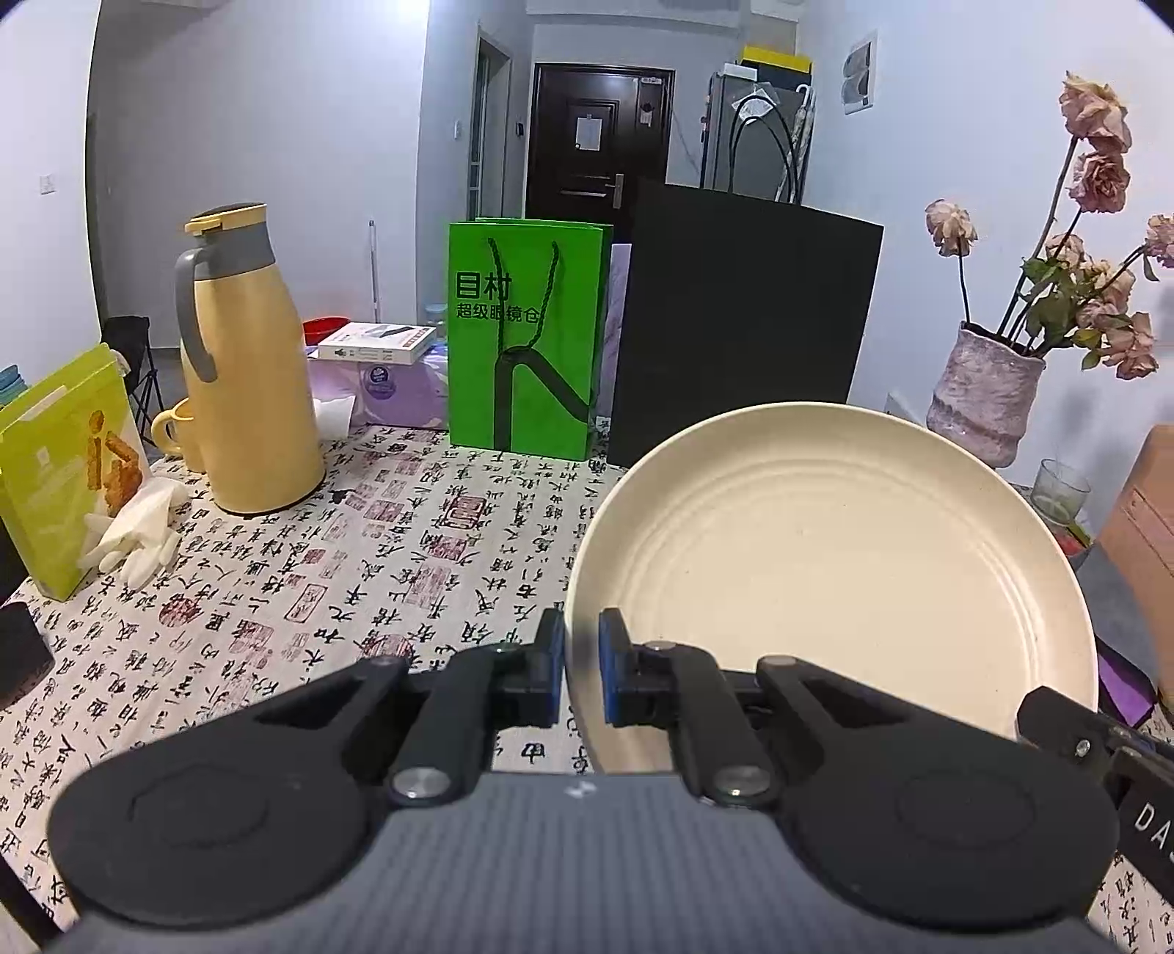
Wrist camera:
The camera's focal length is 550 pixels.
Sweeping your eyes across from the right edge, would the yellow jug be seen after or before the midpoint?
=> after
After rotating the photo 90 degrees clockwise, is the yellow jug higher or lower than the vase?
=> higher
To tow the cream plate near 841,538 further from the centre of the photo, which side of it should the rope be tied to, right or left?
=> right
